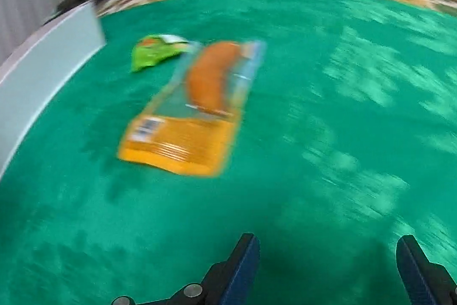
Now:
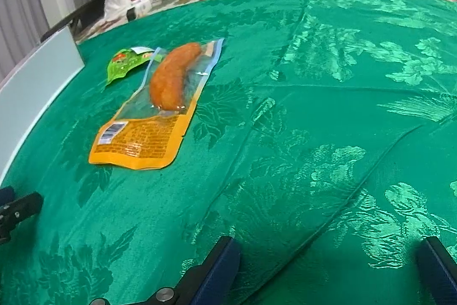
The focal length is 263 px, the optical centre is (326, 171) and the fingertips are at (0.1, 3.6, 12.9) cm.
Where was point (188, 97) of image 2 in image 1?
[230, 102]
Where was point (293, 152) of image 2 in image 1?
[337, 174]
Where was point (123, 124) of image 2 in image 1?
[158, 121]
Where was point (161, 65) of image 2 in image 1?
[198, 61]
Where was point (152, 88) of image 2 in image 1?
[190, 86]
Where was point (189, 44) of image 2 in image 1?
[227, 41]
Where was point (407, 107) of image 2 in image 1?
[441, 142]
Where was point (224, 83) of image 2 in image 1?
[267, 92]
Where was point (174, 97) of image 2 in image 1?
[215, 101]
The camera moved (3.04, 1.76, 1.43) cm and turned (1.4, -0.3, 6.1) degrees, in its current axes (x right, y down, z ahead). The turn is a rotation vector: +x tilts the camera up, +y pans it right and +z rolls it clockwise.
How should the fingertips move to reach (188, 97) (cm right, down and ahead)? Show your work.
In image 1: (230, 102)
Lens distortion: too large to triangulate
Depth by eye: about 18.9 cm
Right of the camera: about -11.3 cm
Down from the camera: about -6.0 cm
Offset = (right, down, depth) - fingertips = (-11.3, -6.0, 18.9) - (0.1, 3.6, 12.9) = (-11.4, -9.6, 6.0) cm
Between the fingers? no
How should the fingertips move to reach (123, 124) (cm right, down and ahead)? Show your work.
In image 1: (158, 121)
Lens distortion: too large to triangulate
Depth by eye: about 17.2 cm
Right of the camera: about -17.3 cm
Down from the camera: about -3.9 cm
Offset = (right, down, depth) - fingertips = (-17.3, -3.9, 17.2) - (0.1, 3.6, 12.9) = (-17.4, -7.5, 4.3) cm
Between the fingers? no
